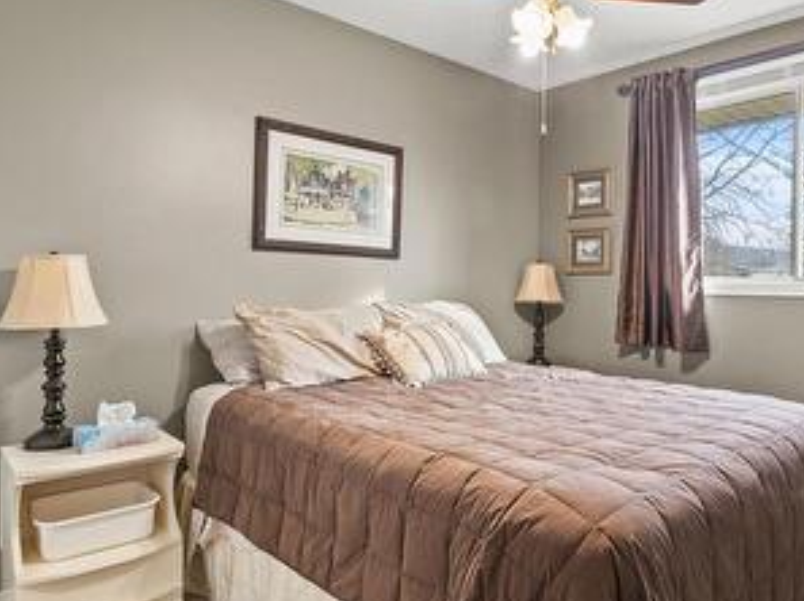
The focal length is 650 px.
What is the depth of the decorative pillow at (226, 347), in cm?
276.8
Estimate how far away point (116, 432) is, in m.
2.258
